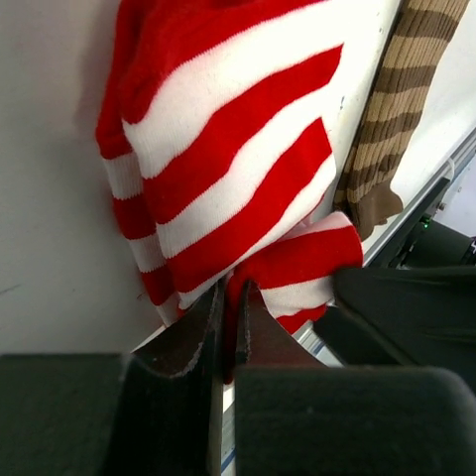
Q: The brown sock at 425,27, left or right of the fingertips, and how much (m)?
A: 0.084 metres to the right
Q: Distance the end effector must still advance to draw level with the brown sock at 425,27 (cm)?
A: 10.6 centimetres
